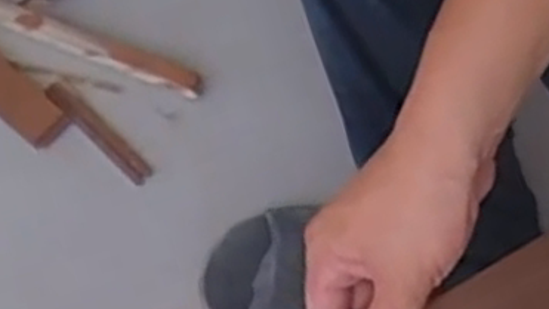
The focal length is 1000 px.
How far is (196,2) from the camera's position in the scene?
3.118 ft

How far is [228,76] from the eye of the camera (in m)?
0.912

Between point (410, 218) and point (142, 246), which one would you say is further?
point (142, 246)

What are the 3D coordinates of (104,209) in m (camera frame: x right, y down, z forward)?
(-0.147, 0.047, 0.876)

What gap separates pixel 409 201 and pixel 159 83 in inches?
18.79

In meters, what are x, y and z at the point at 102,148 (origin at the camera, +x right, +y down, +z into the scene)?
(-0.150, -0.005, 0.886)

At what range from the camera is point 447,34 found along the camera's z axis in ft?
1.505

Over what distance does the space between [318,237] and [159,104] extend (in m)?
0.429

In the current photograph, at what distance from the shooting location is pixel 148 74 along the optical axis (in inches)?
35.84

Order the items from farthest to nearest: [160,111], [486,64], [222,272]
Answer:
[160,111] → [222,272] → [486,64]

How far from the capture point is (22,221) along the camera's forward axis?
86.7 cm

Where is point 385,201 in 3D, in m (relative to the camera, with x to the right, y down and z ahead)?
(0.053, 0.023, 0.475)

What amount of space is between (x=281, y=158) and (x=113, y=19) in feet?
0.683

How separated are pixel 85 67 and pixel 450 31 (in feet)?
1.714

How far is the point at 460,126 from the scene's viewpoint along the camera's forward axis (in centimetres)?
46.0

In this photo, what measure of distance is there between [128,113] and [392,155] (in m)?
0.467

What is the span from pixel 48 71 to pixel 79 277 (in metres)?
0.195

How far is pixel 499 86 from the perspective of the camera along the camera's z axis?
46.6 cm

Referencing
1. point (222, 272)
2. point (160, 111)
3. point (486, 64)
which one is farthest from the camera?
point (160, 111)

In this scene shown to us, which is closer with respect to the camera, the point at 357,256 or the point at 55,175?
the point at 357,256

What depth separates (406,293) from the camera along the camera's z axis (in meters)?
0.487

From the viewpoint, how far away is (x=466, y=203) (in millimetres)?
471

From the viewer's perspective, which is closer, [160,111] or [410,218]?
[410,218]
